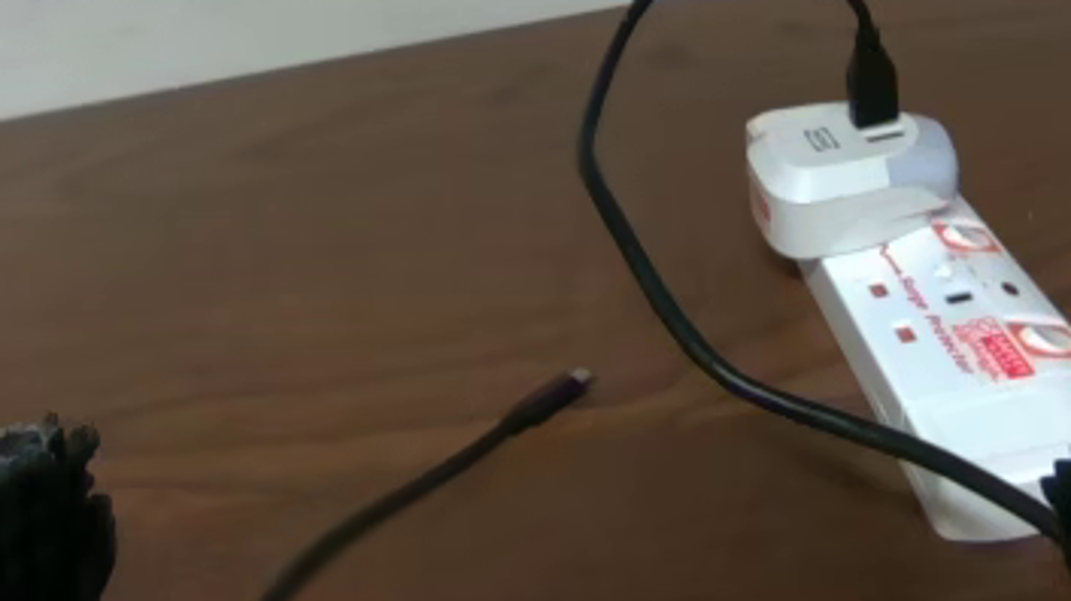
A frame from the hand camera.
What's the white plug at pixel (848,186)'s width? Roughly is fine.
The white plug at pixel (848,186) has a width of 0.07 m.

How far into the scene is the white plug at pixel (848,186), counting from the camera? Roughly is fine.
The white plug at pixel (848,186) is at a depth of 0.33 m.

